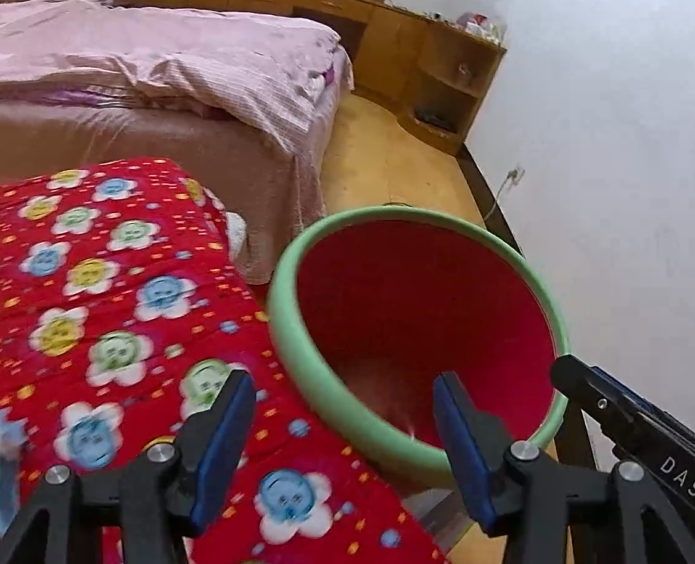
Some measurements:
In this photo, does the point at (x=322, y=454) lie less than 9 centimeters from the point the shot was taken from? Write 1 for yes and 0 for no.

0

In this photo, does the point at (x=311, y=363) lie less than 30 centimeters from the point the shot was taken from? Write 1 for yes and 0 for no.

1

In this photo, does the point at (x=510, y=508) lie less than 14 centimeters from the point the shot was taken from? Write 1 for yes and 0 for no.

1

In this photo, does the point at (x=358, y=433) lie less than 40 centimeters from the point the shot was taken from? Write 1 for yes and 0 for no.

1

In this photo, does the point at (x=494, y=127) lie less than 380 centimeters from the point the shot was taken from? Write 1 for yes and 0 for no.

1

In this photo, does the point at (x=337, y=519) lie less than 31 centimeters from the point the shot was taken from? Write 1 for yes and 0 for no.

1

